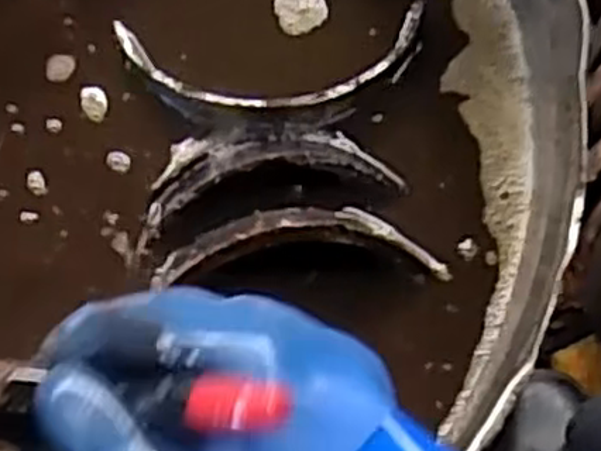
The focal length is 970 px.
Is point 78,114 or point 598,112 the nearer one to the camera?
point 78,114

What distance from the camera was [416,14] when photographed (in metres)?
0.540

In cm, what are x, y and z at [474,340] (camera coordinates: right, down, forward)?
(8.5, 5.7, 48.3)

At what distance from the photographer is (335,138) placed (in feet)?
1.679

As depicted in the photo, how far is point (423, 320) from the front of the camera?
19.11 inches

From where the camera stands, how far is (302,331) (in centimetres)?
32.7

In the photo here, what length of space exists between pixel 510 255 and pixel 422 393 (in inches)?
3.33

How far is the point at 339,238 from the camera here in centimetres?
47.2

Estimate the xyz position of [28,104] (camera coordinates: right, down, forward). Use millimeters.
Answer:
(-143, -64, 512)

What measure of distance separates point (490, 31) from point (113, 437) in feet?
1.082

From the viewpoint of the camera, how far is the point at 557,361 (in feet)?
2.732

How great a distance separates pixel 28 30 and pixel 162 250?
0.148 meters

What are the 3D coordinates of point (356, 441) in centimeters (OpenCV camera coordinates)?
(1.7, 6.6, 29.5)

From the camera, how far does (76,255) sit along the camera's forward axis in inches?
19.10

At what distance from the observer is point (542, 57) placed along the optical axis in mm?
504

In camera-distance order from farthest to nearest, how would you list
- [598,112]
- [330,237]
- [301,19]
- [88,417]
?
[598,112] > [301,19] > [330,237] > [88,417]

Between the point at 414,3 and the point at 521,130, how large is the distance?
91 millimetres

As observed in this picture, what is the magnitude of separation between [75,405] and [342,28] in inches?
11.31

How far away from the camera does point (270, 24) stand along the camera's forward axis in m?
0.536

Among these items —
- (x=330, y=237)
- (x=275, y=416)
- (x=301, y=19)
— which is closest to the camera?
(x=275, y=416)

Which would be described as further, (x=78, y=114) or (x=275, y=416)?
(x=78, y=114)

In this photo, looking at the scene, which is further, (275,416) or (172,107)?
(172,107)

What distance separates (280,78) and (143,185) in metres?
0.093
